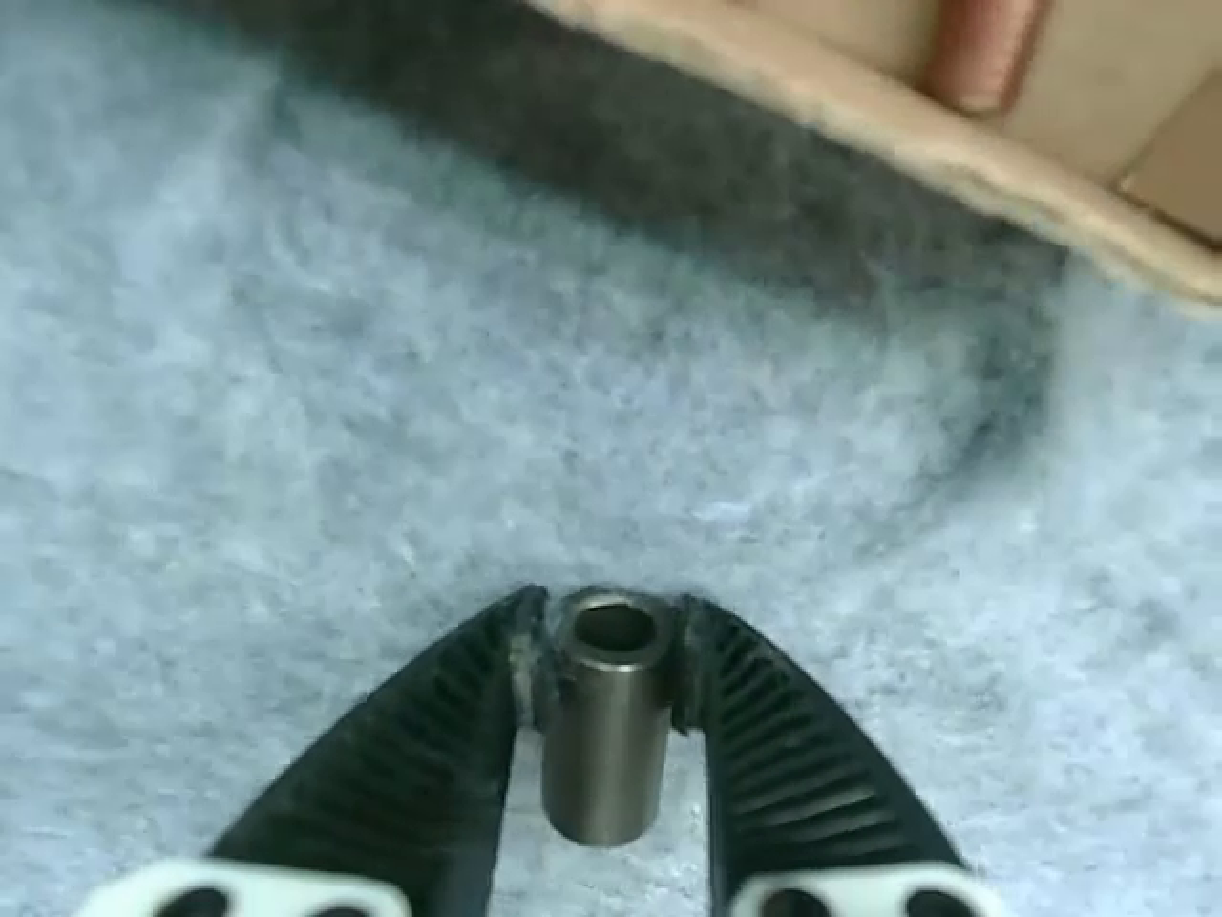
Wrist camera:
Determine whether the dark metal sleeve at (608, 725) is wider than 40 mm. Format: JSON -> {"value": false}
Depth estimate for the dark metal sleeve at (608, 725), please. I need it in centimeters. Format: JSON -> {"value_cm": 11.2}
